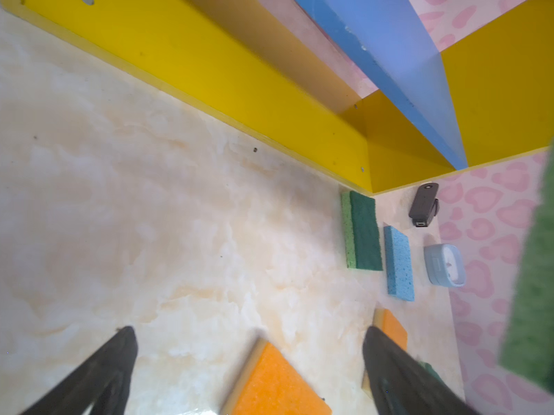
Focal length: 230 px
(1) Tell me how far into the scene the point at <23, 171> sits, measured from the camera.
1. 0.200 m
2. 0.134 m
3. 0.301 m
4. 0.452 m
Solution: 2.
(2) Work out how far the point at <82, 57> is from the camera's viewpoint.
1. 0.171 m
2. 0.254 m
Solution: 1.
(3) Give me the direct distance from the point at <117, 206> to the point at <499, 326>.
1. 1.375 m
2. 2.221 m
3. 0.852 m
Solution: 3.
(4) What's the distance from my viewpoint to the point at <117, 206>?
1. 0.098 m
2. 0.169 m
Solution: 2.
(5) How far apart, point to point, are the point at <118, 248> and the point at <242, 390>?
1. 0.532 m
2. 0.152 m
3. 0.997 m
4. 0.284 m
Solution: 2.
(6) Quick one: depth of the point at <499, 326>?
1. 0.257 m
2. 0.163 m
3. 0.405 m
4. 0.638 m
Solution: 4.
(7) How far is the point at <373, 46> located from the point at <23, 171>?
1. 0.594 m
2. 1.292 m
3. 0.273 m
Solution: 3.
